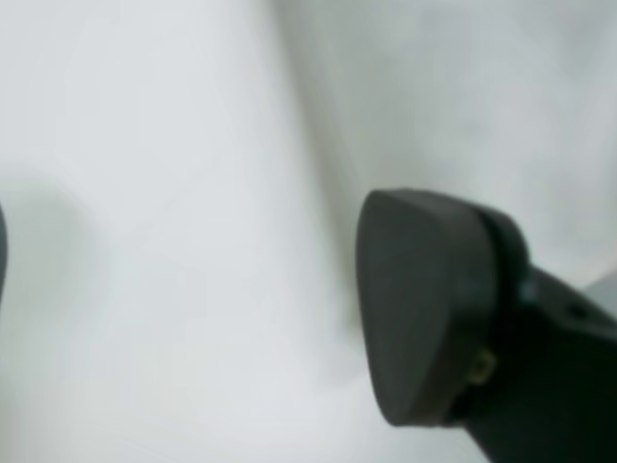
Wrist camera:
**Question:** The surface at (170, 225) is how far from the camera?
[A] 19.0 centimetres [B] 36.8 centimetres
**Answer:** A

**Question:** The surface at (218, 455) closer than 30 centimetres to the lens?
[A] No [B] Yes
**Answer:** B

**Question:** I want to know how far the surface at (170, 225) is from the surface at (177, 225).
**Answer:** 0.2 centimetres

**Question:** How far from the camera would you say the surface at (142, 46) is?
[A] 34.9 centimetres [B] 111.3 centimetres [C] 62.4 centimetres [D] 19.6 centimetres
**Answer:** D

